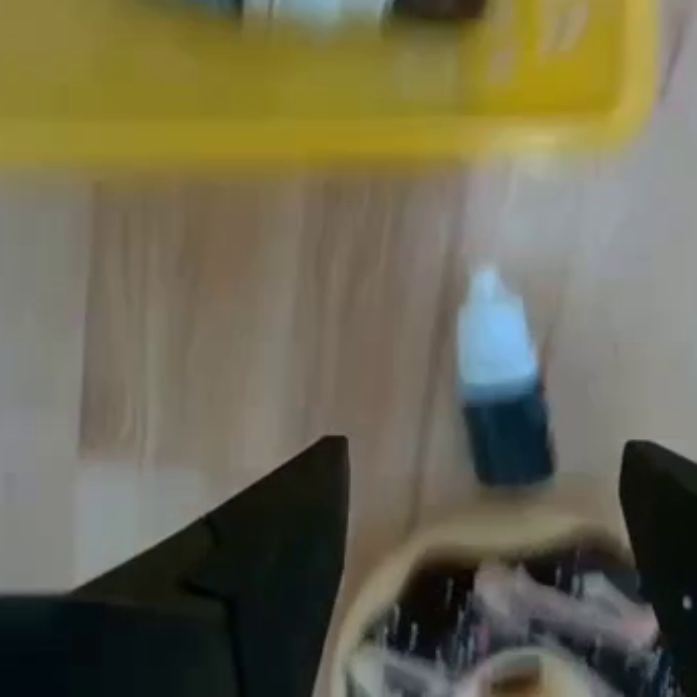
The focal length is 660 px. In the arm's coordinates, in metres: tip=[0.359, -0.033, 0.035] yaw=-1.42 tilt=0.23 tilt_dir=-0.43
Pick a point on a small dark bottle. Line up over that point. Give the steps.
Small dark bottle: at (501, 402)
Going straight down, the gripper lands at: (444, 400)
Error right in the image ≈ 0.012 m
Error up in the image ≈ 0.001 m
Image right, in the arm's axes = (cos(yaw), sin(yaw)) = (cos(-1.42), sin(-1.42)) = (0.150, -0.989)
Image up, in the arm's axes = (-sin(yaw), cos(yaw)) = (0.989, 0.150)
Move = error right × image right + error up × image up = 0.012 × (0.150, -0.989) + 0.001 × (0.989, 0.150) = (0.003, -0.012) m
Target = tip + move = (0.359, -0.033) + (0.003, -0.012) = (0.362, -0.045) m
Length of the move = √(0.003² + (-0.012)²) = 0.012 m
Lined up to begin with (within 0.02 m)? 0.012 < 0.02, so yes
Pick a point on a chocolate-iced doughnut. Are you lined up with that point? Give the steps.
Chocolate-iced doughnut: at (487, 639)
Going straight down, the gripper lands at: (444, 400)
Error right in the image ≈ 0.005 m
Error up in the image ≈ -0.044 m
Image right, in the arm's axes = (cos(yaw), sin(yaw)) = (cos(-1.42), sin(-1.42)) = (0.150, -0.989)
Image up, in the arm's axes = (-sin(yaw), cos(yaw)) = (0.989, 0.150)
Move = error right × image right + error up × image up = 0.005 × (0.150, -0.989) + (-0.044) × (0.989, 0.150) = (-0.043, -0.012) m
Target = tip + move = (0.359, -0.033) + (-0.043, -0.012) = (0.316, -0.045) m
Length of the move = √((-0.043)² + (-0.012)²) = 0.045 m
Lined up (within 0.02 m)? 0.045 ≥ 0.02, so no
